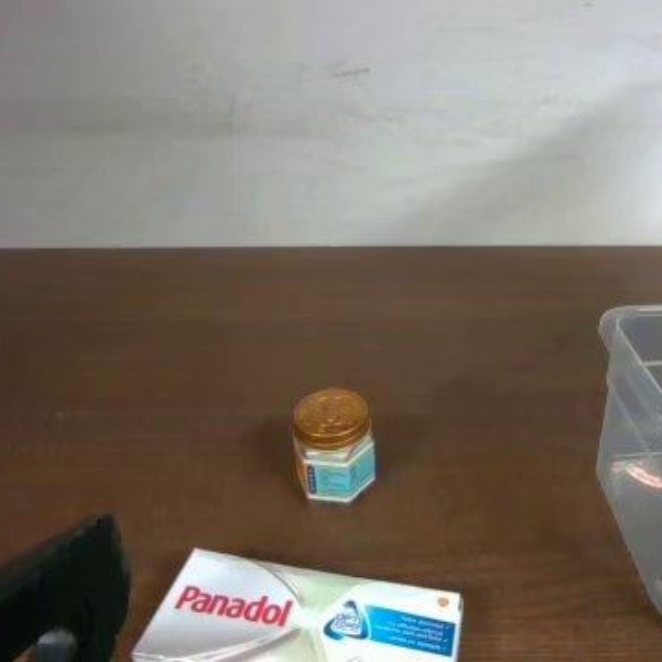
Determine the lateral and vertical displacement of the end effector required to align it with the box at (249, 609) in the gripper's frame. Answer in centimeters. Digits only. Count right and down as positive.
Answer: (-6.8, 13.2)
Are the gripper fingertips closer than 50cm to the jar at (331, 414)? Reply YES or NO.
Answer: YES
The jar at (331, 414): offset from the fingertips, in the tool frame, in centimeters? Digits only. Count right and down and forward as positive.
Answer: (-4.6, 10.2, 18.8)
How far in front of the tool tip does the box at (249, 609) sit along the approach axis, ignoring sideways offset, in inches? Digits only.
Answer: 3.7
